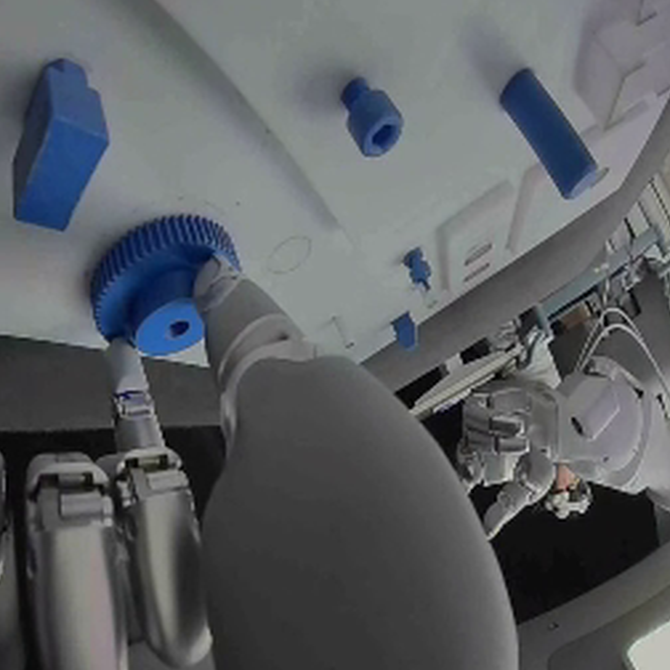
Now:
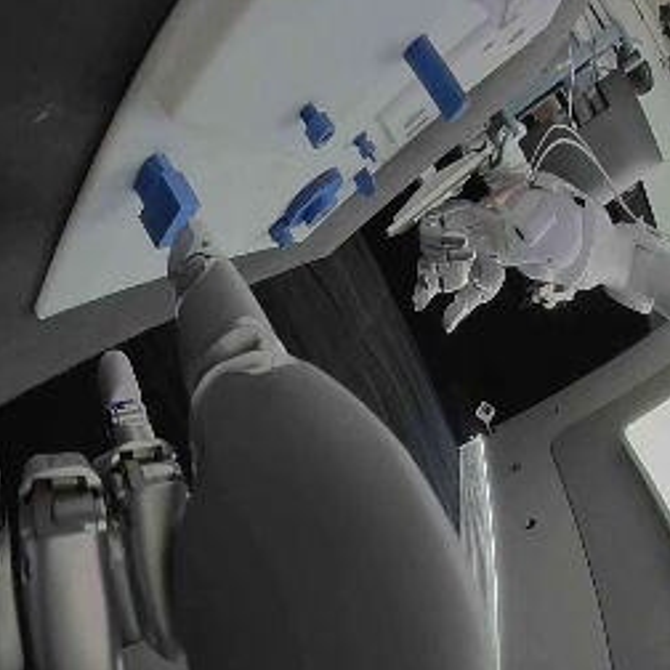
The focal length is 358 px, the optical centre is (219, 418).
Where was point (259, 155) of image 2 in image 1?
[271, 194]
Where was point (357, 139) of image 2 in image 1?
[410, 256]
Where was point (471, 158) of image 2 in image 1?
[498, 357]
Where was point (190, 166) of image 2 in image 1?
[140, 137]
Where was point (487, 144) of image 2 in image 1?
[516, 345]
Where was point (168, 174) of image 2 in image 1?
[66, 81]
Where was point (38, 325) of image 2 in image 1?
out of view
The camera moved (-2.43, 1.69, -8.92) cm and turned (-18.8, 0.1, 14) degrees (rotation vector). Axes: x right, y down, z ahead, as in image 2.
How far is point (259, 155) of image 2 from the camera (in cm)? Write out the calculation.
Match in image 1: (271, 194)
Lens distortion: too large to triangulate
Estimated depth ≈ 18.0 cm
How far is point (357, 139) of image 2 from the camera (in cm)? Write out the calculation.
Match in image 1: (410, 256)
Lens distortion: too large to triangulate
Estimated depth ≈ 24.1 cm
